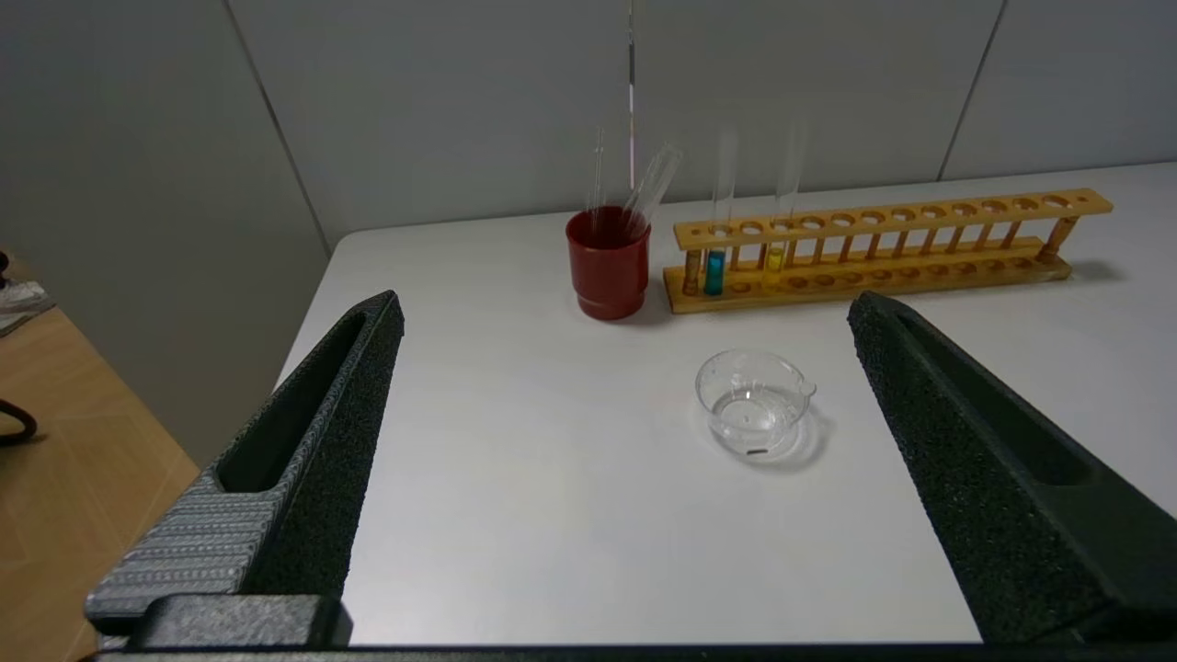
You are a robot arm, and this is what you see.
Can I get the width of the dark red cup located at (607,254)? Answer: 0.073 meters.
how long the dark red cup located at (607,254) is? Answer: 0.112 meters.
